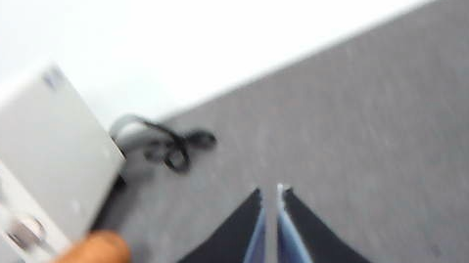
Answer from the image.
Question: Along the approach direction, how far is the potato at (x=87, y=259) past the fingertips in inches? Round it.
Answer: 9

Question: In end-effector terms, how much left/right and up/down until the tool tip points at the potato at (x=87, y=259) in inches? Round it. Positive means right and up.
Answer: -7, -9

